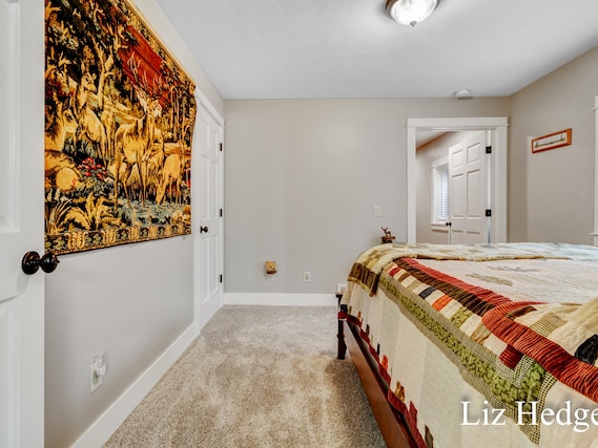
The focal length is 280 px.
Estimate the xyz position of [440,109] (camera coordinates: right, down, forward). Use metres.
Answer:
(1.57, -1.28, 3.21)

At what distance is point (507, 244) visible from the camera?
1.86 meters

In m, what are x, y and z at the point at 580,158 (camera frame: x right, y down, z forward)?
(2.29, -0.53, 2.42)

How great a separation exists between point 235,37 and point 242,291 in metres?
2.45

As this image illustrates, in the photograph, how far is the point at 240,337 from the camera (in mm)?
2307

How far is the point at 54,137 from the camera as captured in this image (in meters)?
0.95

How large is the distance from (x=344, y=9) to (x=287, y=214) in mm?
1928

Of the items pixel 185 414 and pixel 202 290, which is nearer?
pixel 185 414

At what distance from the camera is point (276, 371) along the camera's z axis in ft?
5.90

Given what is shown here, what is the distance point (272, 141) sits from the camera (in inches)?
125

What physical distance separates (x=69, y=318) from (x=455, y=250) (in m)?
1.80

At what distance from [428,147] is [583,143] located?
2.91 metres

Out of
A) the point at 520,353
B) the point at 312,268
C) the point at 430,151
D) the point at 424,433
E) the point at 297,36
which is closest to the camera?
the point at 520,353

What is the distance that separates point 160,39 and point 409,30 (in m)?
1.69

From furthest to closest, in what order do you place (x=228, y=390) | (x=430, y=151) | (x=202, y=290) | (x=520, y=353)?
(x=430, y=151), (x=202, y=290), (x=228, y=390), (x=520, y=353)

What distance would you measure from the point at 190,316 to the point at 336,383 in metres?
1.24

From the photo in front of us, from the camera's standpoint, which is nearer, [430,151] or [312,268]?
[312,268]

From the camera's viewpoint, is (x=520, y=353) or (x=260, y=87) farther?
(x=260, y=87)

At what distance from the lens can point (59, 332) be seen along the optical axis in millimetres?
999

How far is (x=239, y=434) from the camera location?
1274 mm

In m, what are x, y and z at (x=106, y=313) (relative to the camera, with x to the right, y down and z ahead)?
(-0.88, 0.41, 1.24)

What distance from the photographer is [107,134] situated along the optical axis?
122 cm

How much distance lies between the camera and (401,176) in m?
3.21
